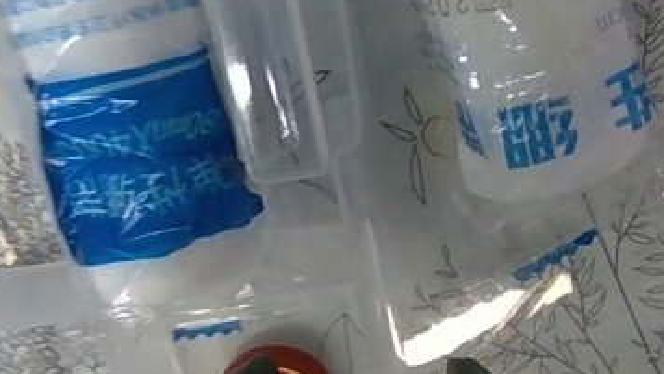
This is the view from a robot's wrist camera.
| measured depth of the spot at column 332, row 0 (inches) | 6 |
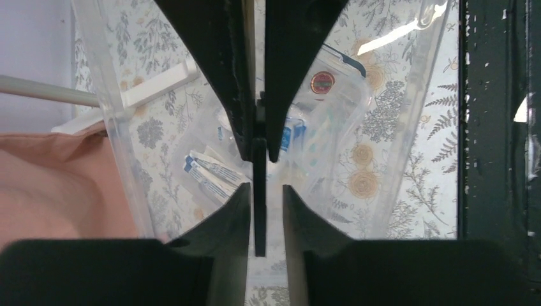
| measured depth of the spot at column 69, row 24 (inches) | 23 |
